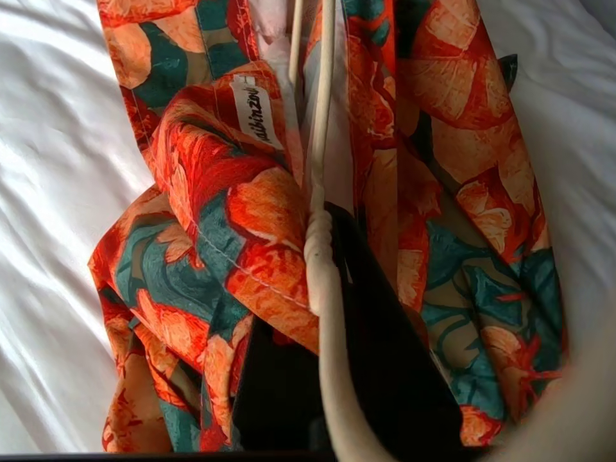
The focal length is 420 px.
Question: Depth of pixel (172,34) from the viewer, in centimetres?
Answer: 23.7

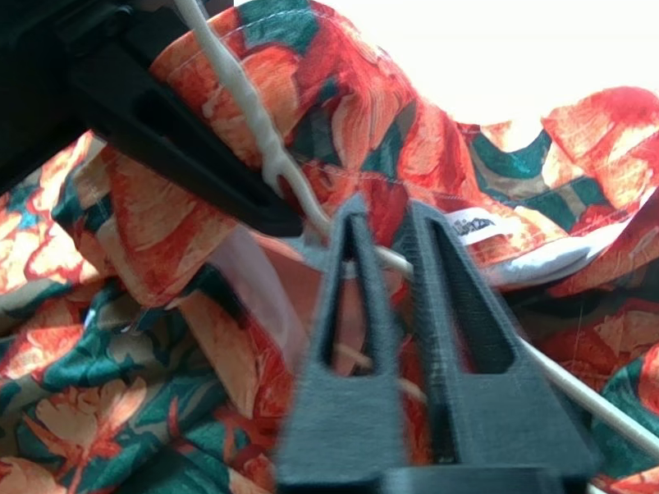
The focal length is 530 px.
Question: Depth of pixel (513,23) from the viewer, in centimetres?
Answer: 37.0

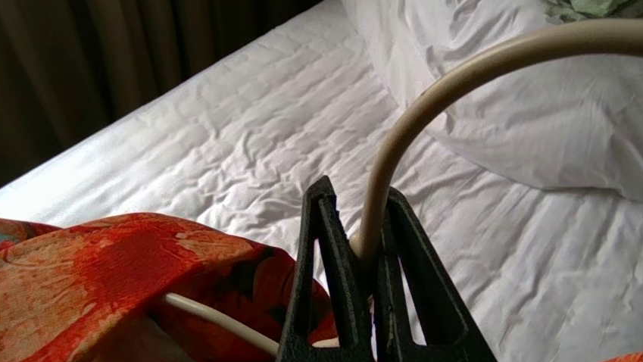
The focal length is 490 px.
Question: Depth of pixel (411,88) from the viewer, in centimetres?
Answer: 113.6

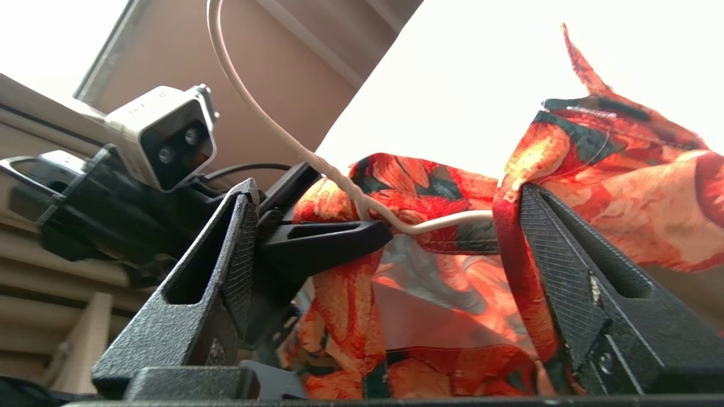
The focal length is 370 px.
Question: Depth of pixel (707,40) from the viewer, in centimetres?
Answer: 42.1

